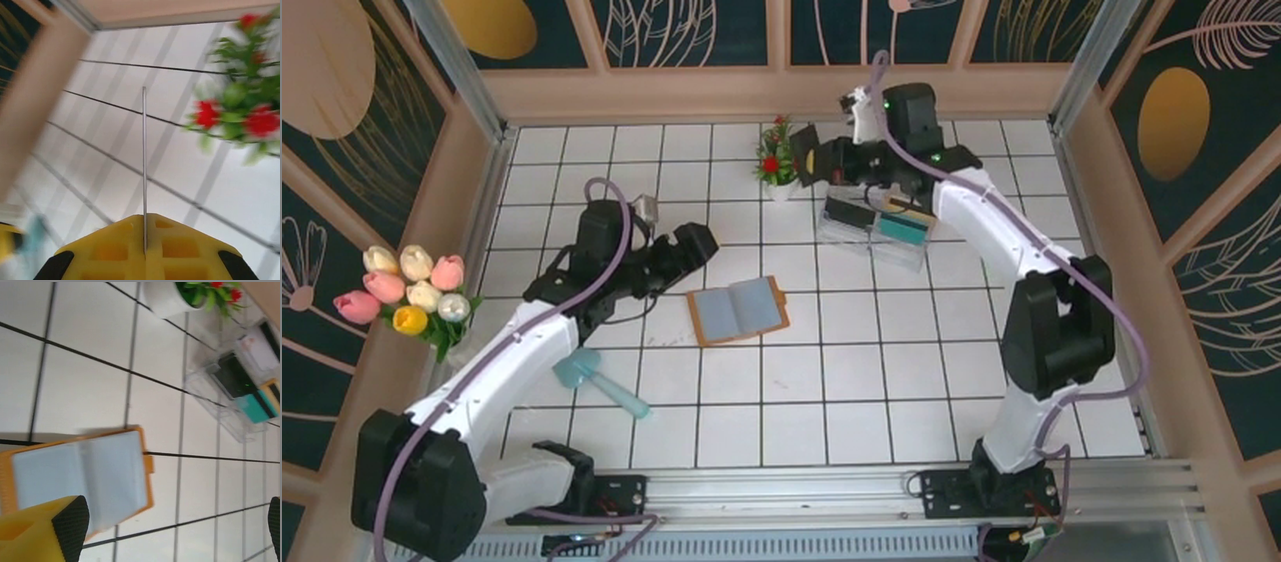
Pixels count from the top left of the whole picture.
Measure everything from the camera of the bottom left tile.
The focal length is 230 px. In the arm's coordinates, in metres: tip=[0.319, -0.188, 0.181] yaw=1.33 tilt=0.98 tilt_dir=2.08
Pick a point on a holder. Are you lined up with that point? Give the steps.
Holder: at (241, 393)
Where the gripper would land if it went straight down: (43, 479)
Offset right in the image ≈ 0.276 m
Offset up in the image ≈ 0.125 m
Image right, in the arm's axes = (cos(yaw), sin(yaw)) = (cos(1.33), sin(1.33)) = (0.238, 0.971)
Image up, in the arm's axes = (-sin(yaw), cos(yaw)) = (-0.971, 0.238)
Move = offset right · image right + offset up · image up = 0.276 · (0.238, 0.971) + 0.125 · (-0.971, 0.238) = (-0.056, 0.298) m
Goal = tip + move = (0.319, -0.188) + (-0.056, 0.298) = (0.263, 0.110) m
Length of the move = √((-0.056)² + 0.298²) = 0.303 m
Lined up (within 0.02 m)? 0.303 ≥ 0.02, so no
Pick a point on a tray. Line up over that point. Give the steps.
Tray: at (223, 421)
Where the gripper would land if it went straight down: (43, 479)
Offset right in the image ≈ 0.302 m
Offset up in the image ≈ 0.086 m
Image right, in the arm's axes = (cos(yaw), sin(yaw)) = (cos(1.33), sin(1.33)) = (0.238, 0.971)
Image up, in the arm's axes = (-sin(yaw), cos(yaw)) = (-0.971, 0.238)
Move = offset right · image right + offset up · image up = 0.302 · (0.238, 0.971) + 0.086 · (-0.971, 0.238) = (-0.012, 0.314) m
Goal = tip + move = (0.319, -0.188) + (-0.012, 0.314) = (0.307, 0.126) m
Length of the move = √((-0.012)² + 0.314²) = 0.314 m
Lined up already (within 0.02 m)? 0.314 ≥ 0.02, so no
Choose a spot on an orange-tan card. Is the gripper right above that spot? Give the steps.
Orange-tan card: at (276, 397)
Where the gripper would land if it went straight down: (43, 479)
Offset right in the image ≈ 0.341 m
Offset up in the image ≈ 0.124 m
Image right, in the arm's axes = (cos(yaw), sin(yaw)) = (cos(1.33), sin(1.33)) = (0.238, 0.971)
Image up, in the arm's axes = (-sin(yaw), cos(yaw)) = (-0.971, 0.238)
Move = offset right · image right + offset up · image up = 0.341 · (0.238, 0.971) + 0.124 · (-0.971, 0.238) = (-0.039, 0.361) m
Goal = tip + move = (0.319, -0.188) + (-0.039, 0.361) = (0.280, 0.173) m
Length of the move = √((-0.039)² + 0.361²) = 0.363 m
Lined up (within 0.02 m)? 0.363 ≥ 0.02, so no
